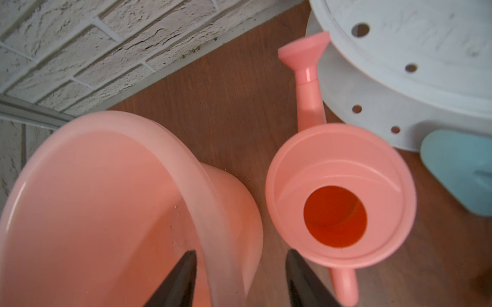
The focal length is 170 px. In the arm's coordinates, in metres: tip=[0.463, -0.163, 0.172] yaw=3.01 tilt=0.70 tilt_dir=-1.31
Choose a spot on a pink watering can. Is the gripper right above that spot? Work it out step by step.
Pink watering can: pixel (351, 192)
Where the gripper would land: (242, 256)
Gap right in the picture ≈ 0.067 m
Gap up in the picture ≈ 0.031 m
Picture right, in the arm's axes = (cos(yaw), sin(yaw)) = (cos(3.01), sin(3.01)) = (-0.991, 0.131)
Picture up, in the arm's axes = (-sin(yaw), cos(yaw)) = (-0.131, -0.991)
Move = gap right × picture right + gap up × picture up = 0.067 × (-0.991, 0.131) + 0.031 × (-0.131, -0.991) = (-0.070, -0.022) m
Target = tip + move = (0.463, -0.163) + (-0.070, -0.022) = (0.393, -0.185) m
Distance to move = √((-0.070)² + (-0.022)²) = 0.073 m
Lined up (within 0.02 m)? 0.073 ≥ 0.02, so no
